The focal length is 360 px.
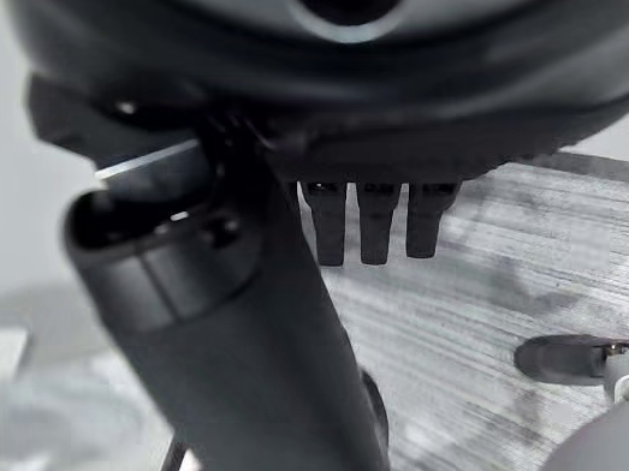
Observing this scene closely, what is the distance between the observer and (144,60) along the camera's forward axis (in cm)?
5.6

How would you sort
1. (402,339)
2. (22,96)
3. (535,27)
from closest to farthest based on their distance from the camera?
(535,27)
(22,96)
(402,339)

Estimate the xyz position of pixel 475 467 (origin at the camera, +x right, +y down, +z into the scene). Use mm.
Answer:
(262, 379, 550)

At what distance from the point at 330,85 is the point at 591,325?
0.610 meters

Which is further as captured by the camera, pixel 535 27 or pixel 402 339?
pixel 402 339

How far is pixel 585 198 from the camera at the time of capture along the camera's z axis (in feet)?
1.691

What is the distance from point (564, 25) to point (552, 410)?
2.066ft

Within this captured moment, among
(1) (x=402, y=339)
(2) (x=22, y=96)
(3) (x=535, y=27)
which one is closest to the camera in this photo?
(3) (x=535, y=27)

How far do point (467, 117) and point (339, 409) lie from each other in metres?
0.056

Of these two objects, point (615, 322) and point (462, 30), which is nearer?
point (462, 30)

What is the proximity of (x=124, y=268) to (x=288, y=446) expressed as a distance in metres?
0.038

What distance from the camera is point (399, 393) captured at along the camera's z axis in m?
0.627

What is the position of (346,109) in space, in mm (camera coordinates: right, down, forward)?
(5, -20, 61)

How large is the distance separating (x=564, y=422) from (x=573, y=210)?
1.034ft

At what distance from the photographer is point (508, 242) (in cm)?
56.3

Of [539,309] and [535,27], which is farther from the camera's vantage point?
[539,309]

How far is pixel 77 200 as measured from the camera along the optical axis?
0.051 meters

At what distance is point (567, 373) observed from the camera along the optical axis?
455mm

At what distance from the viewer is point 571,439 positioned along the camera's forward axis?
0.201 meters

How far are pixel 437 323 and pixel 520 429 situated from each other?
20.0cm

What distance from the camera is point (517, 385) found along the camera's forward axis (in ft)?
1.746

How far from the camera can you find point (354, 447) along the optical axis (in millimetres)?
64

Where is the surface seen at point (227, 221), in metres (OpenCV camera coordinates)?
(-0.011, -0.002, 0.048)
